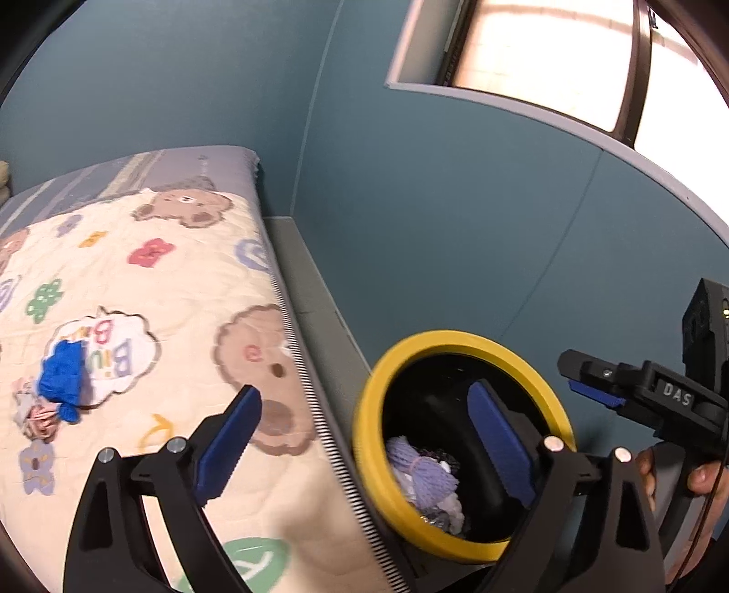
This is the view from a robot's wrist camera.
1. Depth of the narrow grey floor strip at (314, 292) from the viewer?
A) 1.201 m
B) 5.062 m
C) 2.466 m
A)
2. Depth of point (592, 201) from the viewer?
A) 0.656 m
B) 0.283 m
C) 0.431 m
B)
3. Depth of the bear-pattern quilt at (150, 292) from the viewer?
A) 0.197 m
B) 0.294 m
B)
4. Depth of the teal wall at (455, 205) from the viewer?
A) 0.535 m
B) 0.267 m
A)
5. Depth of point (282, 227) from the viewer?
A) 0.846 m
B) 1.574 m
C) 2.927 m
B)
